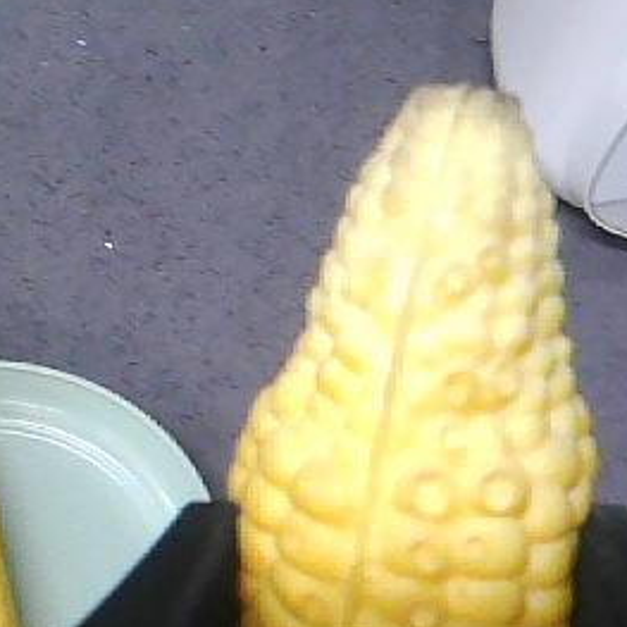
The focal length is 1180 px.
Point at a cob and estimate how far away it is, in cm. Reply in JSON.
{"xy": [413, 475], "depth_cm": 10.7}
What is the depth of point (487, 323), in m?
0.110
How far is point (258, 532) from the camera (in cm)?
11.1
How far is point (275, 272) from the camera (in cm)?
59.7
